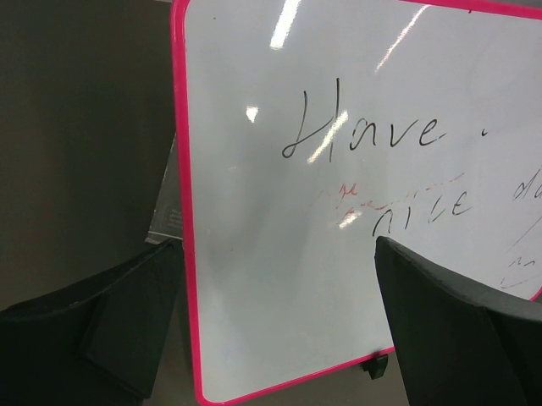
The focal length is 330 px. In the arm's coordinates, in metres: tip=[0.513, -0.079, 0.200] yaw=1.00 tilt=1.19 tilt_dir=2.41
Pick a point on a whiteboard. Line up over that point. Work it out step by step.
Whiteboard: at (341, 123)
Spot straight below the gripper: (242, 261)
Error right in the picture ≈ 0.041 m
Error up in the picture ≈ 0.074 m
Picture right, in the arm's axes = (cos(yaw), sin(yaw)) = (cos(1.00), sin(1.00)) = (0.540, 0.841)
Picture up, in the arm's axes = (-sin(yaw), cos(yaw)) = (-0.841, 0.540)
Move = error right · picture right + error up · picture up = 0.041 · (0.540, 0.841) + 0.074 · (-0.841, 0.540) = (-0.040, 0.074) m
New position = tip + move = (0.513, -0.079) + (-0.040, 0.074) = (0.473, -0.005) m
Length of the move = √((-0.040)² + 0.074²) = 0.084 m
Lined up already (within 0.02 m)? 0.084 ≥ 0.02, so no
